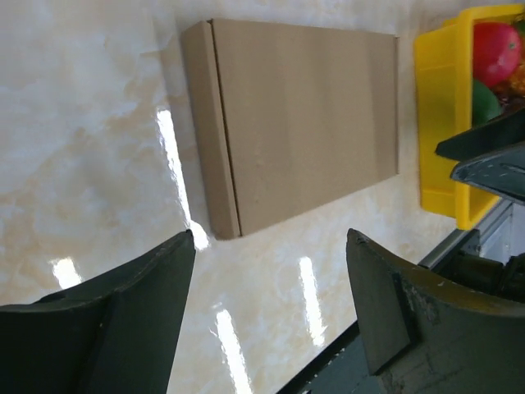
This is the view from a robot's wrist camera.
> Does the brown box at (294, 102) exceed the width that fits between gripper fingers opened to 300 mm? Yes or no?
No
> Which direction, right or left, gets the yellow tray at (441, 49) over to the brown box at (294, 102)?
Left
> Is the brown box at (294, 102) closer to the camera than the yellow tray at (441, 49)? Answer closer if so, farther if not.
Closer
